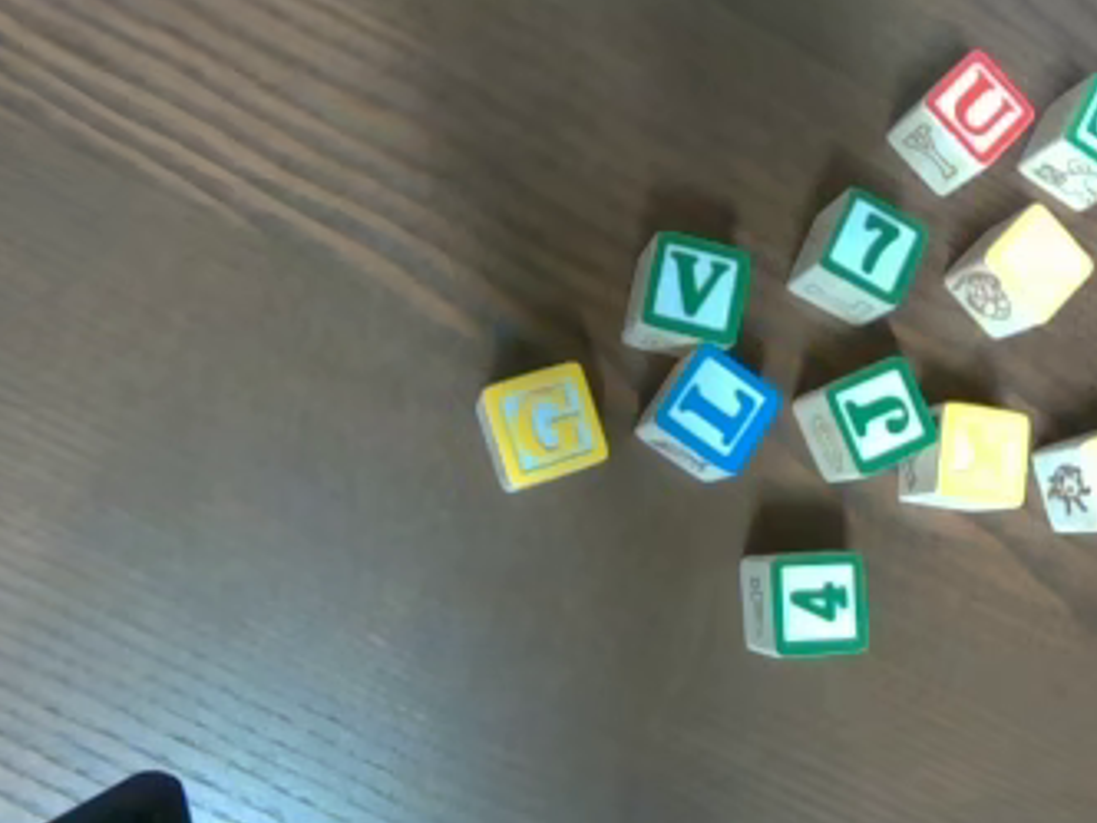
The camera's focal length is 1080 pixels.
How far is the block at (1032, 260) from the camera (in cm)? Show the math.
Physical size: about 4.1 cm
Edges: (973, 319), (1065, 228)
Apparent size = sqrt((1065 - 973)^2 + (319 - 228)^2) = 129 px
Depth = focal length * physical size / apparent size = 1080 * 4.1 / 129 = 34.3 cm
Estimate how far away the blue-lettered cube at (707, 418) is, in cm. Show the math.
Physical size: about 3.5 cm
Edges: (677, 465), (741, 369)
Apparent size = sqrt((741 - 677)^2 + (465 - 369)^2) = 115 px
Depth = focal length * physical size / apparent size = 1080 * 3.5 / 115 = 32.9 cm
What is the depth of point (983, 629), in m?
0.368
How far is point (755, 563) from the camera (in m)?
0.334
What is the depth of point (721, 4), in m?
0.367
